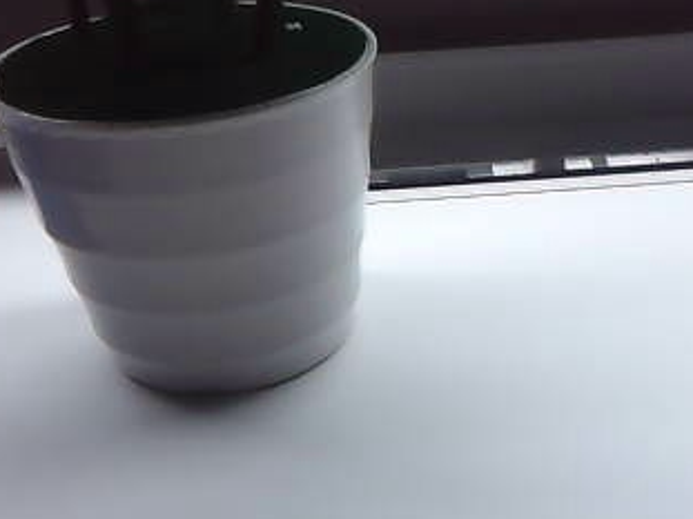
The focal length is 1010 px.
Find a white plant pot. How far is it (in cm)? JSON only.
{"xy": [203, 232], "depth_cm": 39.1}
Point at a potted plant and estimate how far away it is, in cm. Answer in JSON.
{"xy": [190, 134], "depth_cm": 36.3}
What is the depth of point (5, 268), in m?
0.56
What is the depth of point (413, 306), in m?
0.51
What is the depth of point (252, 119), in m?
0.37
